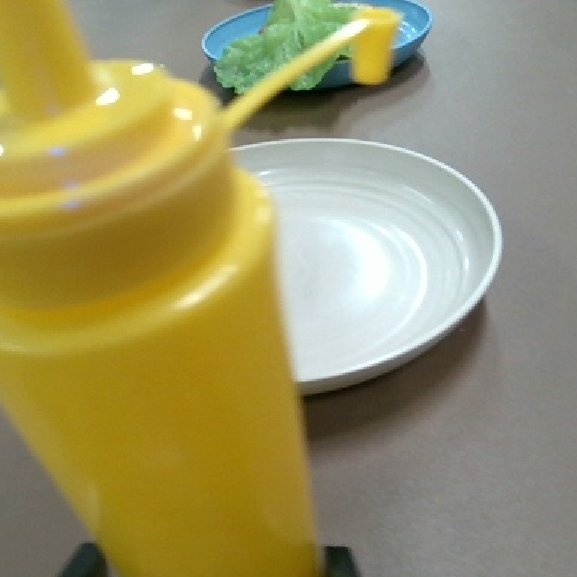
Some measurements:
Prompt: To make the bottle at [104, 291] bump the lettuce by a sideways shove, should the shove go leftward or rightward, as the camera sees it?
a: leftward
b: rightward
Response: b: rightward

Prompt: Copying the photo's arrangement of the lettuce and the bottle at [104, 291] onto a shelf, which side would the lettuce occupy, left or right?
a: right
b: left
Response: a: right

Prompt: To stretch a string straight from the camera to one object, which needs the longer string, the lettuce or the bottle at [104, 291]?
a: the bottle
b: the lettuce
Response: b: the lettuce

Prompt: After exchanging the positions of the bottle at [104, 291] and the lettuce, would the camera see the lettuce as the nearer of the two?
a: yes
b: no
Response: a: yes

